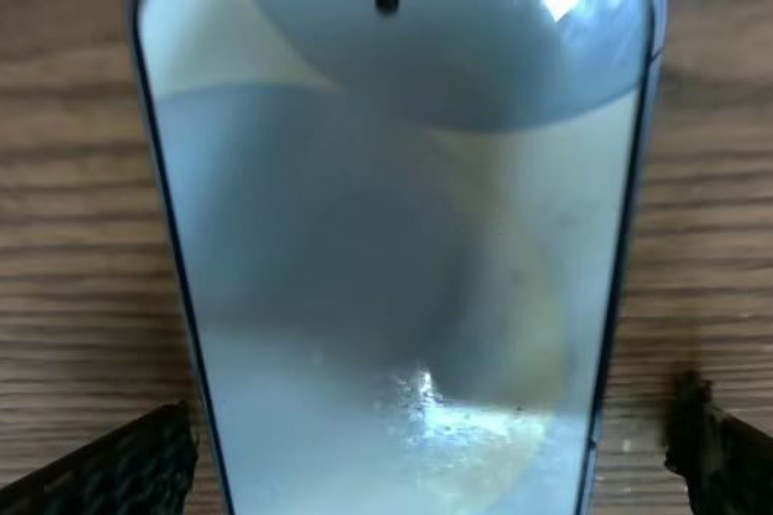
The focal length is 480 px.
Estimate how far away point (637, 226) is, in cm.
8.6
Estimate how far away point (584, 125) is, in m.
0.076
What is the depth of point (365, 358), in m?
0.091
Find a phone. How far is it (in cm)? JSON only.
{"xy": [398, 138], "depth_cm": 7.6}
